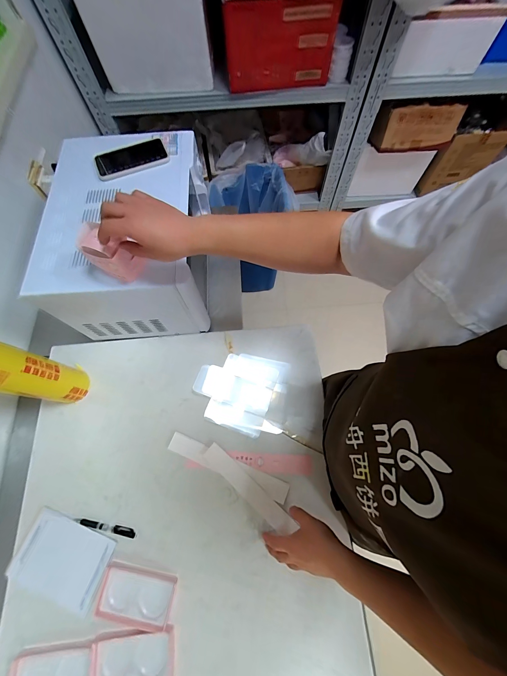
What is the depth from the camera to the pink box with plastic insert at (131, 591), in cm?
52.5
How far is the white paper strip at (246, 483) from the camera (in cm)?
59.2
